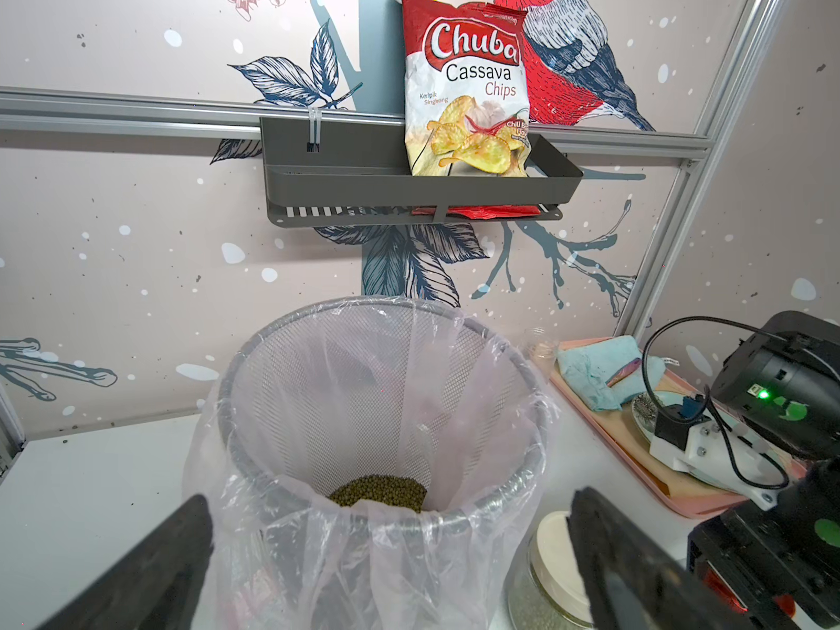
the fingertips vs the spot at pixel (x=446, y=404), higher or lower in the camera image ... lower
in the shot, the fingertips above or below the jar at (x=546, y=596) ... above
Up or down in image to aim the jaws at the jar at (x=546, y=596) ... down
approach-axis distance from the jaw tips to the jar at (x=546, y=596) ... 0.104 m
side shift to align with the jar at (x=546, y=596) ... right: 0.140 m
